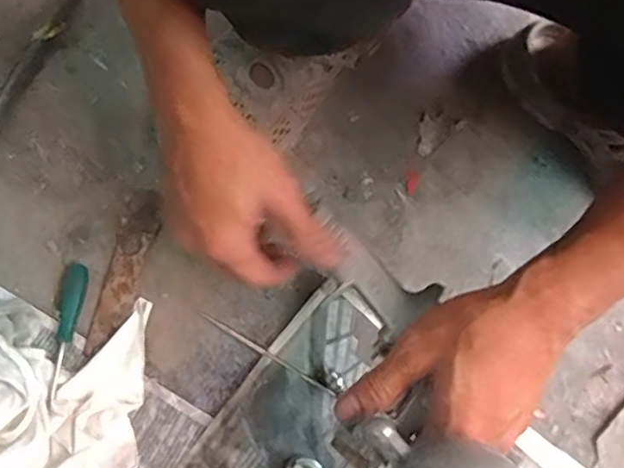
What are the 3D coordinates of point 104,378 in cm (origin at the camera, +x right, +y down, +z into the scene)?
(-15.9, 11.1, 46.5)

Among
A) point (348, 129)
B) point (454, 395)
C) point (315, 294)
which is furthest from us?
point (348, 129)

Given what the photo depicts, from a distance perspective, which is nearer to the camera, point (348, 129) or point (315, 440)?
point (315, 440)

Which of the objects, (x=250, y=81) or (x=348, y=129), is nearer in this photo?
(x=250, y=81)

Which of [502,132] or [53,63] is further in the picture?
[502,132]

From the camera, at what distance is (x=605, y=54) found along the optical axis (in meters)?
0.59

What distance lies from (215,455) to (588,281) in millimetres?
301

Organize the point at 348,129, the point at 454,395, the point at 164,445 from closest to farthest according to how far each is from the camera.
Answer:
1. the point at 454,395
2. the point at 164,445
3. the point at 348,129

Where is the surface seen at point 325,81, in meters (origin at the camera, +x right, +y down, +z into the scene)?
(0.010, -0.129, 0.530)

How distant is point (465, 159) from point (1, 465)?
1.513ft

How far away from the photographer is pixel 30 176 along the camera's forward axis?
1.690ft

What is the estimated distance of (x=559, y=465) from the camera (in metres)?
0.54

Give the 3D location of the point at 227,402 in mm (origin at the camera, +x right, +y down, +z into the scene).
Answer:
(-67, 133, 493)

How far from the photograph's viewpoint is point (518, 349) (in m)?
0.33

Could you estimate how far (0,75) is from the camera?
1.779ft

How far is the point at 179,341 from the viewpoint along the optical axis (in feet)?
1.63

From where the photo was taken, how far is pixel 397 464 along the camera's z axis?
0.31 metres

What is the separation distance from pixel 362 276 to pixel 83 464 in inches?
9.62

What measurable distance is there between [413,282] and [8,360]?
0.33 meters

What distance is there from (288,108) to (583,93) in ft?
0.91

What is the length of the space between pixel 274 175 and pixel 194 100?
6.6 cm

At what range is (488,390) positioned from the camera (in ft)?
1.09

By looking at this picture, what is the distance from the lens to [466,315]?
13.30 inches
